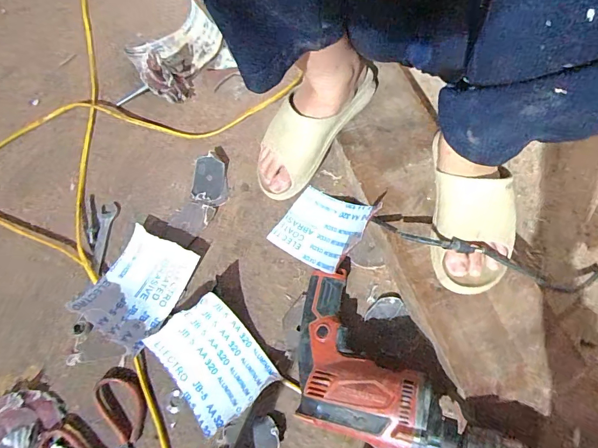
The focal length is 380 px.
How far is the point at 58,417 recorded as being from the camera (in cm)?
46.0

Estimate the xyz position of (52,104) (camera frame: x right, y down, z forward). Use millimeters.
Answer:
(-417, -202, 640)

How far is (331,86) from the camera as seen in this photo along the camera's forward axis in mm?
468

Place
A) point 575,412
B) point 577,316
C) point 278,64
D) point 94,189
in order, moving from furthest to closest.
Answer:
point 94,189, point 577,316, point 575,412, point 278,64

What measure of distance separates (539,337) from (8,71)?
89.8 centimetres

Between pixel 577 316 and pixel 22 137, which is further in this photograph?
pixel 22 137

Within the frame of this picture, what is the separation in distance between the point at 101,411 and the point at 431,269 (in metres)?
0.435

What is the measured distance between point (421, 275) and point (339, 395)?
172mm

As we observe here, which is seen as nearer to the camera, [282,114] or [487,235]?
[487,235]

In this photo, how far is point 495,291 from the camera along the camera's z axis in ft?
1.489

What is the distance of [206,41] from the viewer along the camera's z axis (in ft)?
2.200

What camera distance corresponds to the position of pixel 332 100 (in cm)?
47.6

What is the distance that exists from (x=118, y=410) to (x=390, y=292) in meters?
0.371

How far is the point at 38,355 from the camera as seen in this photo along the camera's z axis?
1.609ft

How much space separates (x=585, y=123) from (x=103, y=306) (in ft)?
1.694

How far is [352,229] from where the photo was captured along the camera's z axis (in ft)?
1.645

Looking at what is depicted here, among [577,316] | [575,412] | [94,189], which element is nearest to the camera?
[575,412]

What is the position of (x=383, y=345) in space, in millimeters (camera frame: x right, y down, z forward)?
(110, 158, 494)

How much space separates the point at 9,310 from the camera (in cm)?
50.8

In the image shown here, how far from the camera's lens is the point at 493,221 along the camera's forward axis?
43.7 cm

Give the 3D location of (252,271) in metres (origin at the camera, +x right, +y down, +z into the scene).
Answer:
(-0.065, 0.066, 0.529)

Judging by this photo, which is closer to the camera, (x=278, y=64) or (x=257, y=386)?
(x=278, y=64)

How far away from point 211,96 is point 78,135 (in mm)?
221
